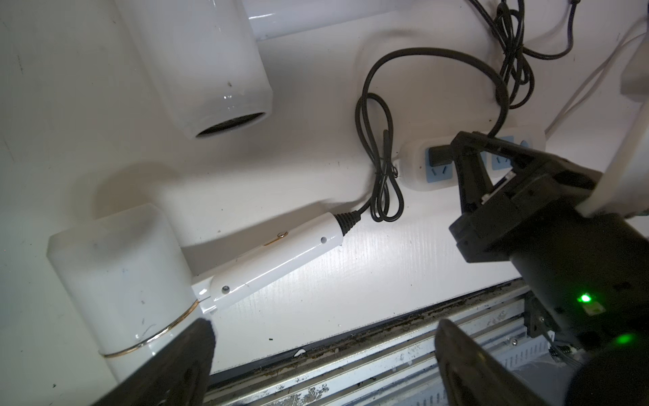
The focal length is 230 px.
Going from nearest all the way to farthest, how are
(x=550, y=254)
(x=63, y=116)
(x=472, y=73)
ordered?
(x=550, y=254)
(x=63, y=116)
(x=472, y=73)

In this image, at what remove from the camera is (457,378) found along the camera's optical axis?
80mm

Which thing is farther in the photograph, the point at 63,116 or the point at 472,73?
the point at 472,73

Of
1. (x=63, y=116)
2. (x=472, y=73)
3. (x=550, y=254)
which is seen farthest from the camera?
(x=472, y=73)

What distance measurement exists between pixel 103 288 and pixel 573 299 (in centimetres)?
26.6

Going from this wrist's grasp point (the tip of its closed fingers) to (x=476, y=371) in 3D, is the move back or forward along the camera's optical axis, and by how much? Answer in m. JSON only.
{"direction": "back", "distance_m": 0.026}

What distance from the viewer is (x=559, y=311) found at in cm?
12.6

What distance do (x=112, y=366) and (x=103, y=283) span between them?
0.182 ft

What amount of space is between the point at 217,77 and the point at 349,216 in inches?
5.97

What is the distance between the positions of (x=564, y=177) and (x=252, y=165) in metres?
0.220

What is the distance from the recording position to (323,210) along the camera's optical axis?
237 mm

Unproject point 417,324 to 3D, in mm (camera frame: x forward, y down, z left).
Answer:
(298, 150, -125)

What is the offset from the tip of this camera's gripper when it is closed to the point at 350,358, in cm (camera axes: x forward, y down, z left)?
(17.5, 12.4, -3.3)

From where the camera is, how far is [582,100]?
32.5 centimetres

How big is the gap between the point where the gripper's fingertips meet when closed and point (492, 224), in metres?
0.126

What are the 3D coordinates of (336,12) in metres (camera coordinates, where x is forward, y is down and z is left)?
(0.209, -0.164, -0.013)

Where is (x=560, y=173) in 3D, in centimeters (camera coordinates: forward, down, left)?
(12.8, -1.5, -13.5)

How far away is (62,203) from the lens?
174mm

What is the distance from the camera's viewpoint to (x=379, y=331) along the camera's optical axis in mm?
285

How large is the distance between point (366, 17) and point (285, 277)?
256mm

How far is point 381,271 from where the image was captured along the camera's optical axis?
268mm

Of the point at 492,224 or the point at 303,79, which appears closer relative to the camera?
the point at 492,224

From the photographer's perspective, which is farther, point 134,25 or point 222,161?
point 222,161

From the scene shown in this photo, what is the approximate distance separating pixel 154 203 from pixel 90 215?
4.5cm

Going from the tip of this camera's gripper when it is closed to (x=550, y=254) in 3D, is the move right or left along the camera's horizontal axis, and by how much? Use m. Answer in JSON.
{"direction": "right", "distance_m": 0.129}

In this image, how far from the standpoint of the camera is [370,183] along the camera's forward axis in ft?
0.811

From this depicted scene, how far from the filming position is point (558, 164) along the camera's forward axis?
0.132 metres
